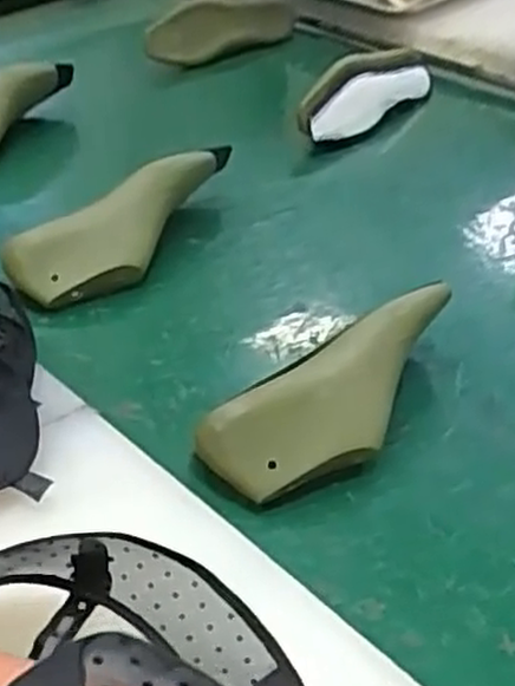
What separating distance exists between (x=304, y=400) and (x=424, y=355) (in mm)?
187

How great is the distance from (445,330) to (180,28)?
0.835m

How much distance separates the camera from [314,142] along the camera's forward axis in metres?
1.194

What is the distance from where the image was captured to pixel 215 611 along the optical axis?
0.482m

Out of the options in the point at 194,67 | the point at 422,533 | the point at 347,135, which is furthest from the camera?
the point at 194,67

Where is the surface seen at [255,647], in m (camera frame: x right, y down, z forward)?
(0.000, 0.171, 0.470)

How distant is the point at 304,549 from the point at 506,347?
327 mm

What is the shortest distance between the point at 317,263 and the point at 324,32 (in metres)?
0.697

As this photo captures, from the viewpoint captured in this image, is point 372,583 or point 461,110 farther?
point 461,110

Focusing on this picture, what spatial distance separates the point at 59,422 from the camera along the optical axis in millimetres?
662

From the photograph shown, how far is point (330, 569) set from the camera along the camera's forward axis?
613 millimetres

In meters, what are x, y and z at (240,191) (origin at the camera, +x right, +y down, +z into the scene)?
(-0.026, -0.179, 1.103)

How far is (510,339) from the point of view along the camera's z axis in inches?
33.86

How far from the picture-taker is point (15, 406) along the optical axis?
2.147 feet

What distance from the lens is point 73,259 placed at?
0.888 m

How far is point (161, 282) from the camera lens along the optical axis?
941 mm

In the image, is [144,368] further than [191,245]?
No

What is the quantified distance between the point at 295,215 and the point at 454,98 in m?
0.385

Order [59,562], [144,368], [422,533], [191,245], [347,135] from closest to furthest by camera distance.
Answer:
[59,562] < [422,533] < [144,368] < [191,245] < [347,135]

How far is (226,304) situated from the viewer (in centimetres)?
89.8

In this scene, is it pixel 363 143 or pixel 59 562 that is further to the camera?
pixel 363 143

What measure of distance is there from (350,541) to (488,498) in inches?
4.72

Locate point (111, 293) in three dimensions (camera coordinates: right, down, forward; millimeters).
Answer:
(-155, -50, 913)
